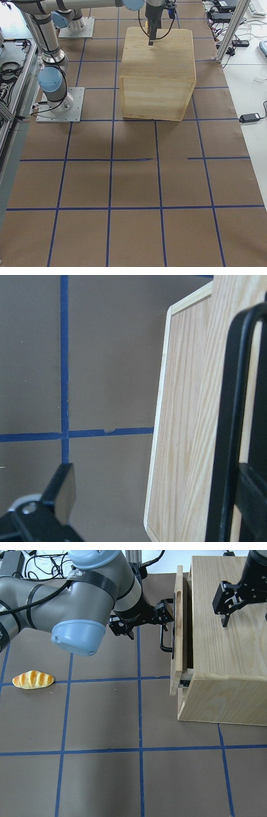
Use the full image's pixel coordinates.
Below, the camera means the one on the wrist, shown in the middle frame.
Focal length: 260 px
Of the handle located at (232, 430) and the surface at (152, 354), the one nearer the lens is the handle located at (232, 430).
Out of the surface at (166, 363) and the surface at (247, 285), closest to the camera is the surface at (247, 285).
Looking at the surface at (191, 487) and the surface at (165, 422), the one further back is the surface at (165, 422).
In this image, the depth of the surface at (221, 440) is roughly 138 mm.
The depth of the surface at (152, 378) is 383 mm.
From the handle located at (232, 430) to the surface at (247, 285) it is 151 mm.
